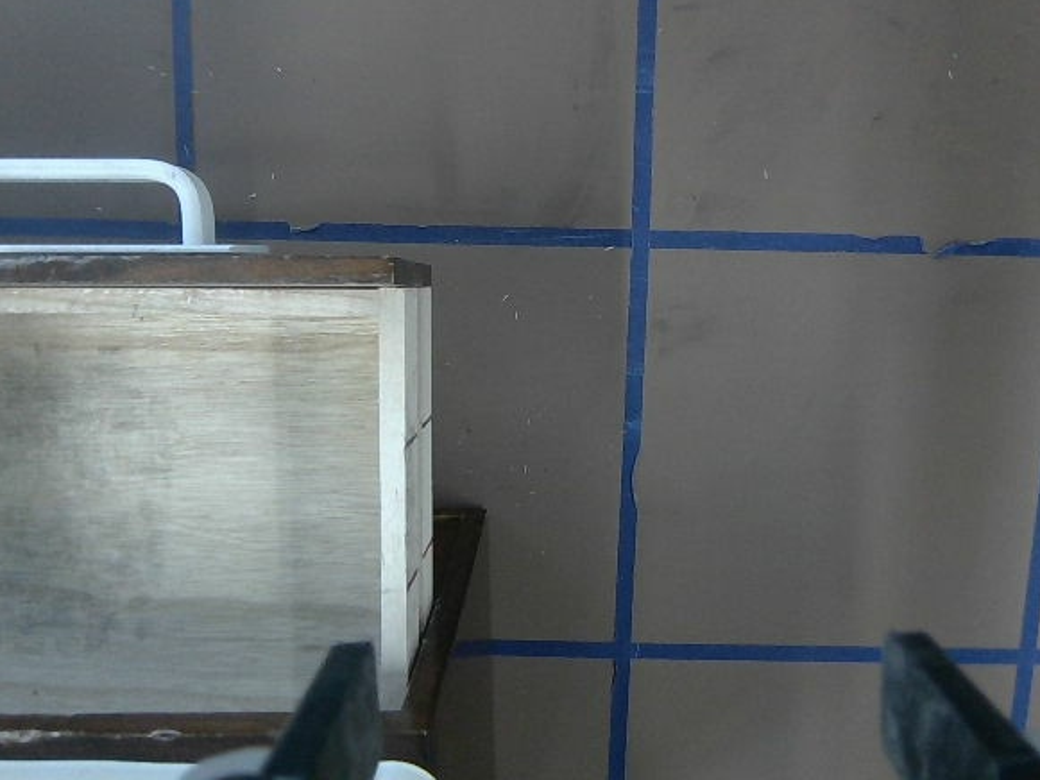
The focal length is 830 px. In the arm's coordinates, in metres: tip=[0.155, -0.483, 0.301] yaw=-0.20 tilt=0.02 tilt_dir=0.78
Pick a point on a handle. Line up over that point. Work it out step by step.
Handle: at (8, 170)
Going straight down, the gripper lands at: (583, 407)
Offset right in the image ≈ -0.207 m
Offset up in the image ≈ 0.114 m
Image right, in the arm's axes = (cos(yaw), sin(yaw)) = (cos(-0.20), sin(-0.20)) = (0.980, -0.199)
Image up, in the arm's axes = (-sin(yaw), cos(yaw)) = (0.199, 0.980)
Move = offset right × image right + offset up × image up = -0.207 × (0.980, -0.199) + 0.114 × (0.199, 0.980) = (-0.180, 0.153) m
Target = tip + move = (0.155, -0.483) + (-0.180, 0.153) = (-0.025, -0.330) m
Distance to move = √((-0.180)² + 0.153²) = 0.236 m
Lined up to begin with (within 0.02 m)? 0.236 ≥ 0.02, so no
